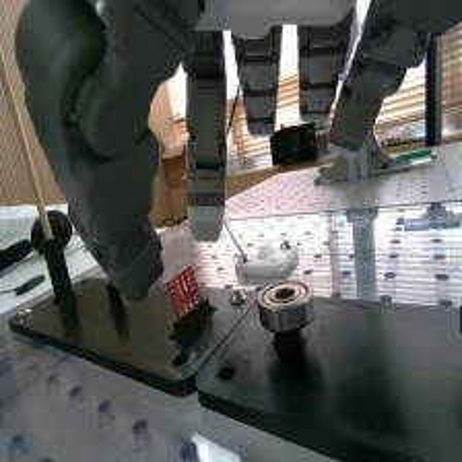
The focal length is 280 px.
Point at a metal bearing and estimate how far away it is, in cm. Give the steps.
Location: (283, 306)
Edge pixels: (258, 310), (312, 303)
Apparent size = √((312 − 258)² + (310 − 303)²) = 54 px
True size ≈ 2.1 cm
Depth = focal length × true size / apparent size = 280 × 2.1 / 54 = 10.9 cm
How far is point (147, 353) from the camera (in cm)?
13.8
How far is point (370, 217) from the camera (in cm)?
26.8
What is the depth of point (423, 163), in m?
0.43
